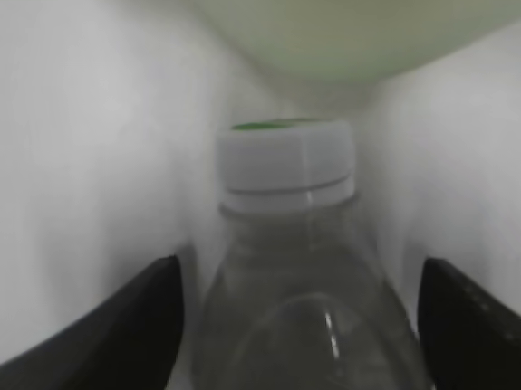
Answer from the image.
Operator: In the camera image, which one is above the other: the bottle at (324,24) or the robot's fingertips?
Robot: the bottle at (324,24)
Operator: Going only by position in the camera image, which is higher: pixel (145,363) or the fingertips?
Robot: the fingertips
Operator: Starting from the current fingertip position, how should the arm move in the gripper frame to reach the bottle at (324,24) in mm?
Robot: 7 right, 69 up and 35 forward
